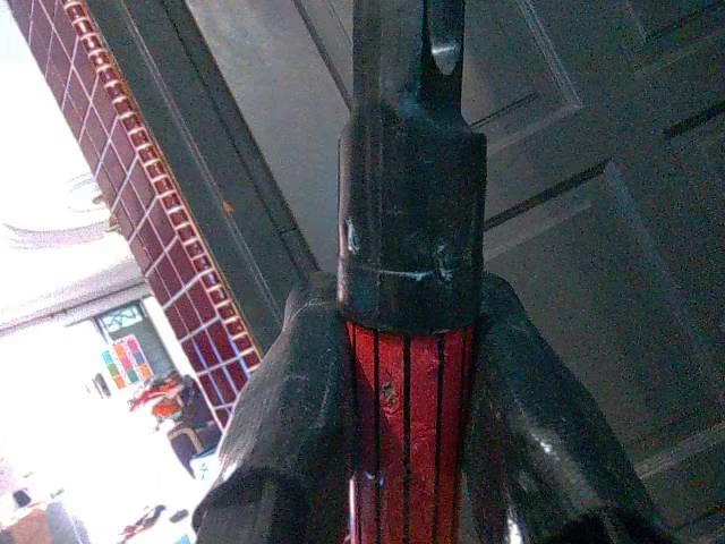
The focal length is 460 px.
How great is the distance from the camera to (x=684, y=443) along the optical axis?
494 millimetres

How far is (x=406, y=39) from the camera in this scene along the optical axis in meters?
0.06

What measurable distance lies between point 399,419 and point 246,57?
54.3 centimetres

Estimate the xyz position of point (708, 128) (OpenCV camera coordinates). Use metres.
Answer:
(0.370, -0.155, 0.503)

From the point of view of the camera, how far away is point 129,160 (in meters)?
0.54

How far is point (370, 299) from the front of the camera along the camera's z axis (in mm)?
68

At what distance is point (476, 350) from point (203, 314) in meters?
0.48

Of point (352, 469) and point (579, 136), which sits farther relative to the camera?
point (579, 136)

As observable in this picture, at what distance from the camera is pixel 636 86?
0.51 metres

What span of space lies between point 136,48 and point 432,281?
0.59 metres

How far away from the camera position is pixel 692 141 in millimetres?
502

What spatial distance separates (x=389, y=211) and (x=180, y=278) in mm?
518

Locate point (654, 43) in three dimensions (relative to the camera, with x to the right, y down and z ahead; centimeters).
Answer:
(31.4, -24.9, 50.7)

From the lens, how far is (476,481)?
0.233 ft

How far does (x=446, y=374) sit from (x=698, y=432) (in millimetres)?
565

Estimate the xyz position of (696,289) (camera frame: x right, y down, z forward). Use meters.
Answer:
(0.352, 0.020, 0.496)

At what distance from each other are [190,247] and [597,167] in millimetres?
449

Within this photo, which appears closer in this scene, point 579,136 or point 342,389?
point 342,389

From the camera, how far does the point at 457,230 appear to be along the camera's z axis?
0.07 m

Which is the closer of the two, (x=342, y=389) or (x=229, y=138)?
(x=342, y=389)

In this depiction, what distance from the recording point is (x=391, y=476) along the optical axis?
0.08 m
